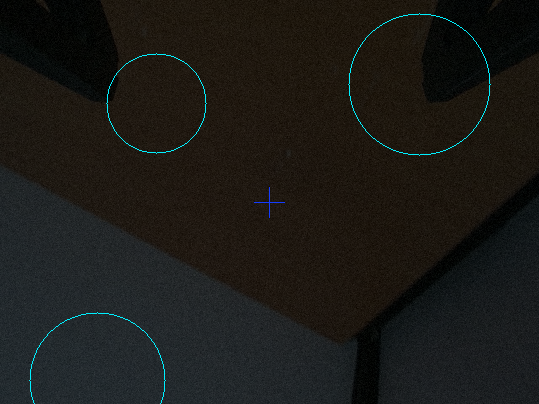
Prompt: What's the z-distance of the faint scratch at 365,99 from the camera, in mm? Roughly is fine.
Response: 324 millimetres

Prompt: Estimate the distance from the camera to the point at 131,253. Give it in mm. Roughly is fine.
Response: 551 millimetres

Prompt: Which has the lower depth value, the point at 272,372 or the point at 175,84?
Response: The point at 175,84

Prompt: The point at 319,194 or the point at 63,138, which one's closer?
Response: The point at 319,194

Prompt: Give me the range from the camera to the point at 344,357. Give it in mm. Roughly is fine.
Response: 551 millimetres

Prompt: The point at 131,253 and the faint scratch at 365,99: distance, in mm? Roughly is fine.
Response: 442 millimetres

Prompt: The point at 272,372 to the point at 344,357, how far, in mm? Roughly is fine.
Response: 135 millimetres

